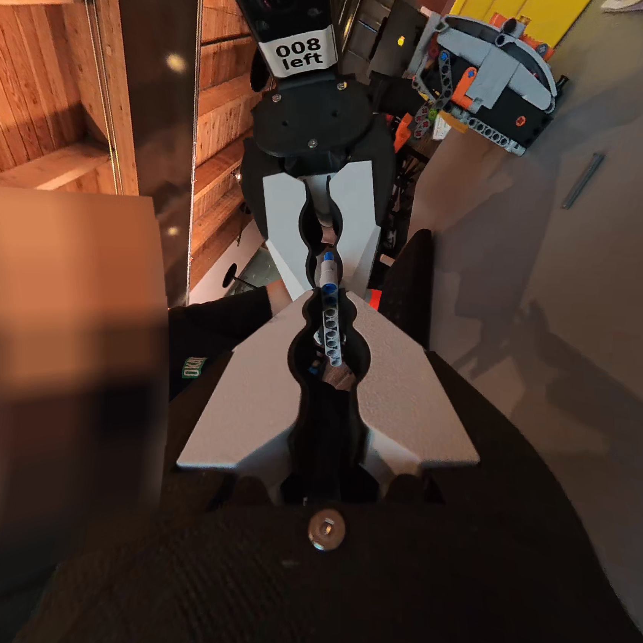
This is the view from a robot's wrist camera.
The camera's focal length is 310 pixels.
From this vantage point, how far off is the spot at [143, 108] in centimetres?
292.2 centimetres.

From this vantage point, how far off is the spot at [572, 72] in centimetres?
23.6 centimetres.

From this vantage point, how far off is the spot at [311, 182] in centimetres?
19.6 centimetres.

